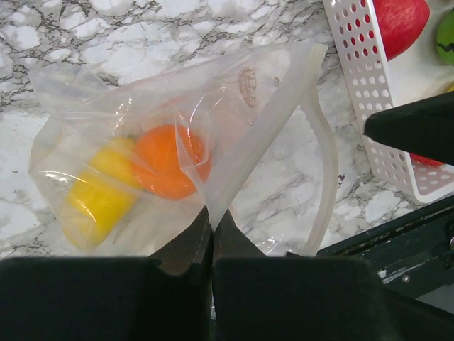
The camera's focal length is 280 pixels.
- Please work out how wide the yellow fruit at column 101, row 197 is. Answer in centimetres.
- 6.5 cm.
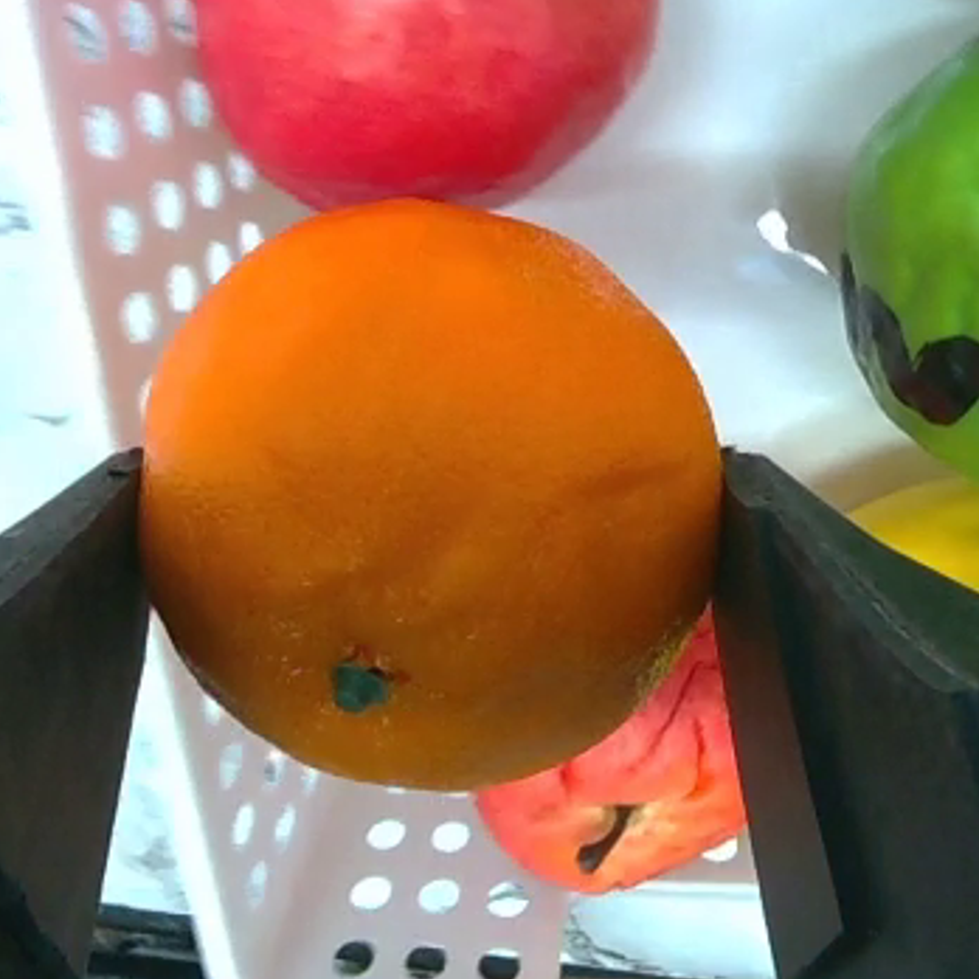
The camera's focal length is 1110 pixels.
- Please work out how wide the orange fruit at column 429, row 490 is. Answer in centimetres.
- 6.6 cm.
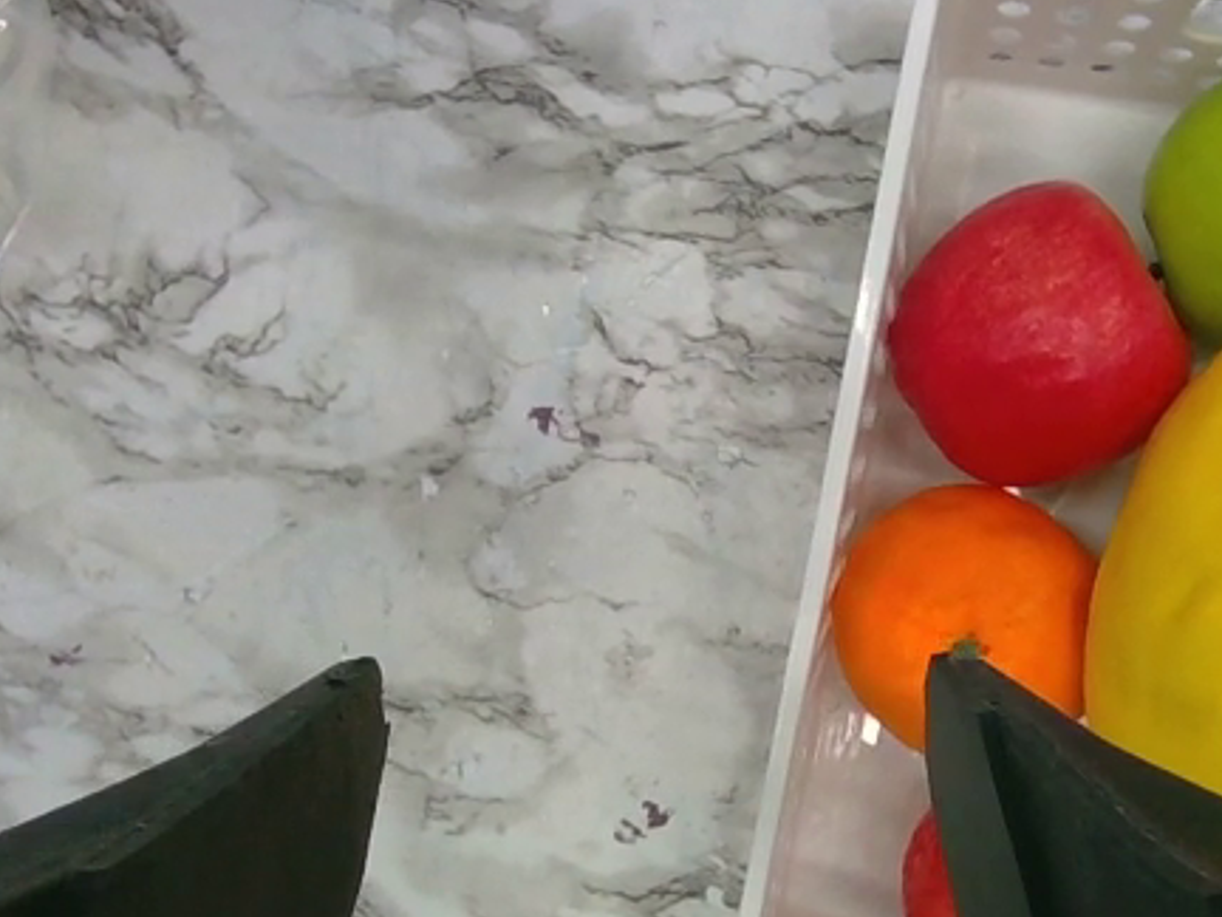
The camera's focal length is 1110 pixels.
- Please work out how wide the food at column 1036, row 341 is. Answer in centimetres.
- 6.4 cm.
